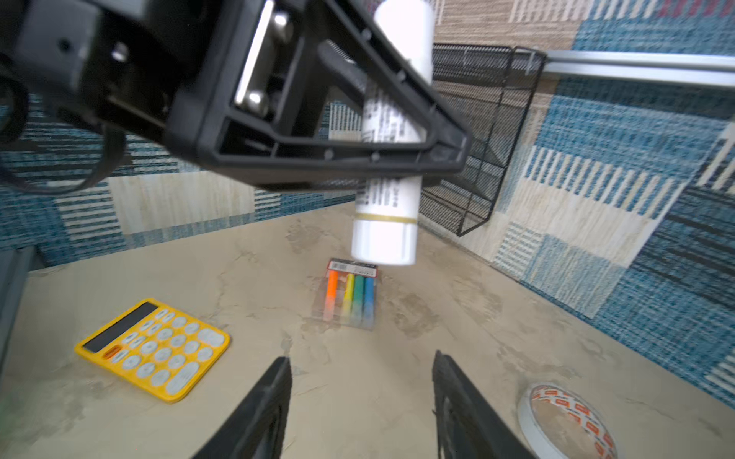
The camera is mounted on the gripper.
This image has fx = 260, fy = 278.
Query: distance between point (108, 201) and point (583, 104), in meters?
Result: 0.859 meters
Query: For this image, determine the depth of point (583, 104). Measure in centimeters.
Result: 44.6 centimeters
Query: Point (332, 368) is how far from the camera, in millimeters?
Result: 325 millimeters
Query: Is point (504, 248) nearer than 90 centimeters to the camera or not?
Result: yes
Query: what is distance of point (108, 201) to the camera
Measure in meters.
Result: 0.471 meters
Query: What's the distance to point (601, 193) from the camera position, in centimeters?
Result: 45.3 centimeters
